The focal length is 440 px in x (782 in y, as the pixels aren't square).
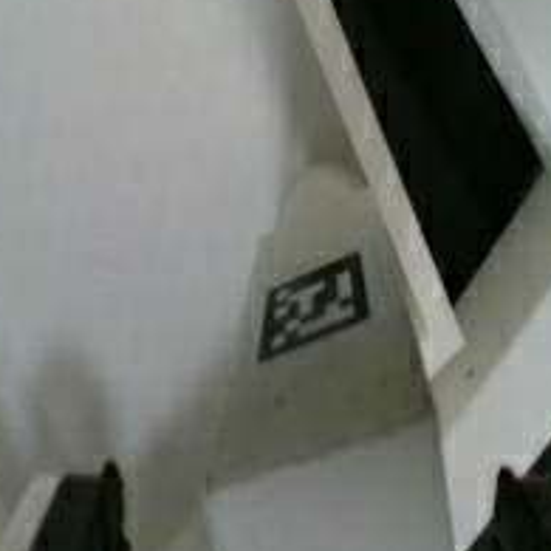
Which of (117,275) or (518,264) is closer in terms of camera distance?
(518,264)

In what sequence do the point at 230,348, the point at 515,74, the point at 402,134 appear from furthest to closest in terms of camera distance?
the point at 230,348 > the point at 402,134 > the point at 515,74

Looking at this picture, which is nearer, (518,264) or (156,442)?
(518,264)

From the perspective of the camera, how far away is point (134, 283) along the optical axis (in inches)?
6.00

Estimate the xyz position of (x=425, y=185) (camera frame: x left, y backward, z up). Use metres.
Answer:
(-0.045, -0.135, 0.015)

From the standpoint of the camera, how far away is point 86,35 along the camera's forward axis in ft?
0.453

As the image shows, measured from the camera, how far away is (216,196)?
144 mm

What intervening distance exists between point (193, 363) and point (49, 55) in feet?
0.235

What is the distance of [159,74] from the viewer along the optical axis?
0.454ft

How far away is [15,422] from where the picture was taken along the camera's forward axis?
0.166 metres

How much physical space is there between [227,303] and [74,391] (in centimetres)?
6.0

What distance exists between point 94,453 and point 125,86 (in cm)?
7.7

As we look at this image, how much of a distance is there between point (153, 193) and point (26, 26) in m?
0.047

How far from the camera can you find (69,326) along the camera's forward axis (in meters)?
0.157

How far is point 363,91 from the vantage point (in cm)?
13.1

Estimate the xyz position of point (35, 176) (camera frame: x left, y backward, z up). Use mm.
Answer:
(79, -148, 18)

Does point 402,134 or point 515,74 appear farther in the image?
point 402,134

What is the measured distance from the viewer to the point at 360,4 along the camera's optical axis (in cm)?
12.8

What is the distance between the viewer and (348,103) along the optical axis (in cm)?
13.3

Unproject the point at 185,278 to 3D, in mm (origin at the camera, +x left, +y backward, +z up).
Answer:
(30, -150, -1)

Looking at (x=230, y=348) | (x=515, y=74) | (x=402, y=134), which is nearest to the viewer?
(x=515, y=74)

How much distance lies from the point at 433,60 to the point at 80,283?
0.121 m

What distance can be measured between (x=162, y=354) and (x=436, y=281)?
0.300 ft
